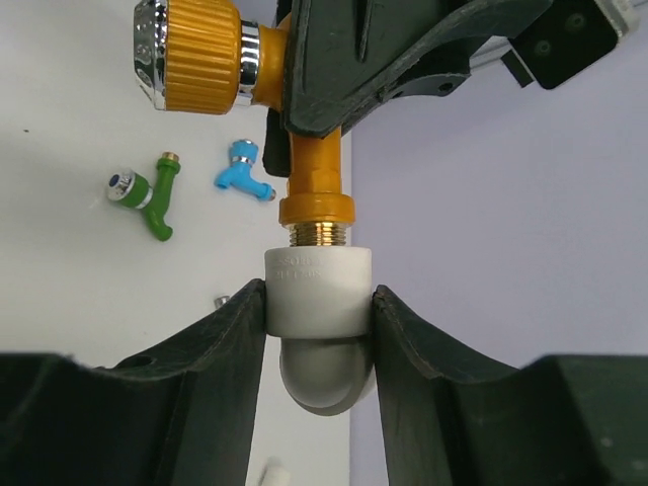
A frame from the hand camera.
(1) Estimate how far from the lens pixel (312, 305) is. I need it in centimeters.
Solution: 12cm
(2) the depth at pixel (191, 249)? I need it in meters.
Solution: 0.50m
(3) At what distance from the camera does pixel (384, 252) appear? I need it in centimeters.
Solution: 80cm
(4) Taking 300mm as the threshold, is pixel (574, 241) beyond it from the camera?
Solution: yes
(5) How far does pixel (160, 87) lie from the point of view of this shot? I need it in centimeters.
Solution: 12cm
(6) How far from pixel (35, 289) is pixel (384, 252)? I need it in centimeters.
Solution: 58cm
